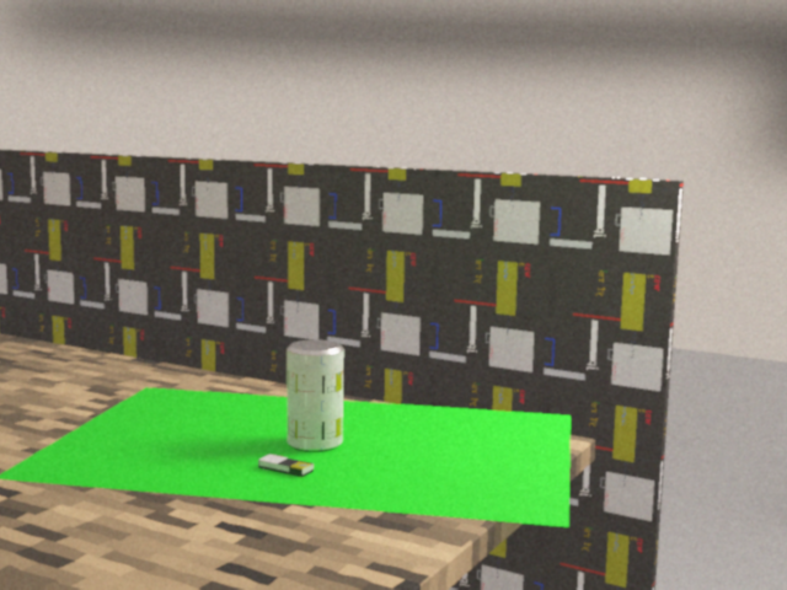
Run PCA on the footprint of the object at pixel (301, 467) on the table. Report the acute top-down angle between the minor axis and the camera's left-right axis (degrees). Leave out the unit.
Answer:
61
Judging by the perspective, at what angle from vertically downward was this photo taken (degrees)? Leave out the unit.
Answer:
80
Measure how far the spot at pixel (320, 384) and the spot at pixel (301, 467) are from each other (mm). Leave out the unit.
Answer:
108
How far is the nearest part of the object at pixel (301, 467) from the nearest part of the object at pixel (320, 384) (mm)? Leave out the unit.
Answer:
47
